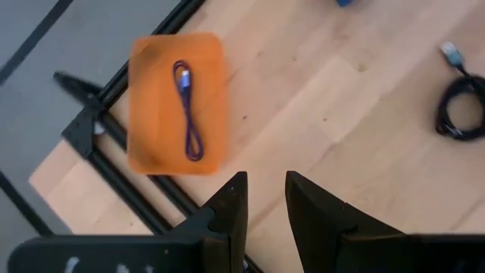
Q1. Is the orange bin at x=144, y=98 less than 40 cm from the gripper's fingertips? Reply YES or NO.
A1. YES

